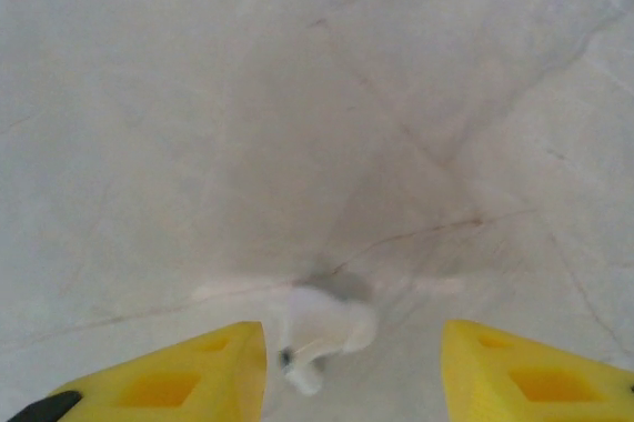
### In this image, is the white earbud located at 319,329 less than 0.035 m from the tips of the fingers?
Yes.

